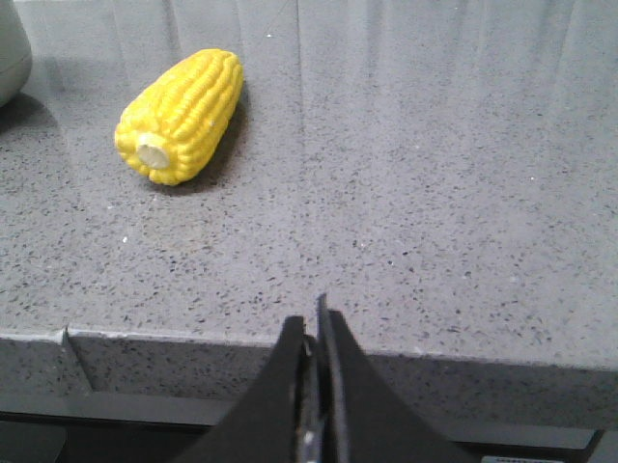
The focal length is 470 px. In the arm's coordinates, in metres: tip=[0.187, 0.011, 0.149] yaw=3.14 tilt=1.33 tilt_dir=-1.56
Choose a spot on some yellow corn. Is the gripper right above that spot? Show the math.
Yellow corn: pixel (170, 129)
Going straight down, the gripper lands at: (327, 457)
Gap right in the picture ≈ -0.073 m
Gap up in the picture ≈ 0.152 m
Picture right, in the arm's axes = (cos(yaw), sin(yaw)) = (cos(3.14), sin(3.14)) = (-1.000, 0.002)
Picture up, in the arm's axes = (-sin(yaw), cos(yaw)) = (-0.002, -1.000)
Move = gap right × picture right + gap up × picture up = -0.073 × (-1.000, 0.002) + 0.152 × (-0.002, -1.000) = (0.073, -0.152) m
Target = tip + move = (0.187, 0.011) + (0.073, -0.152) = (0.260, -0.141) m
Distance to move = √(0.073² + (-0.152)²) = 0.169 m
Lined up (within 0.02 m)? 0.169 ≥ 0.02, so no
